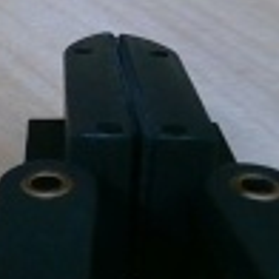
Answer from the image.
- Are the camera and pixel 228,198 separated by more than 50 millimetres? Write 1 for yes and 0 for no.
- 1
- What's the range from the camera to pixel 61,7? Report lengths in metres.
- 0.137 metres
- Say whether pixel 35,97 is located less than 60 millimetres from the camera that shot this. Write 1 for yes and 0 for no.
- 0
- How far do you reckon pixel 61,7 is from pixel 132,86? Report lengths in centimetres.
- 5.4 centimetres
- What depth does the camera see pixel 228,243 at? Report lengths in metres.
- 0.069 metres
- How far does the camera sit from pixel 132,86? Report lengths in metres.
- 0.090 metres
